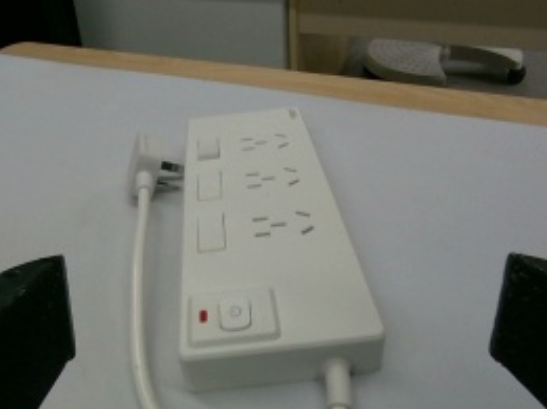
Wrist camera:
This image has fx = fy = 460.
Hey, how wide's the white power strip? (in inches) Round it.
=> 3
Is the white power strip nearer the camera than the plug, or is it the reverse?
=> white power strip
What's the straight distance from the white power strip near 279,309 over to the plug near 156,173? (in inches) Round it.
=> 6
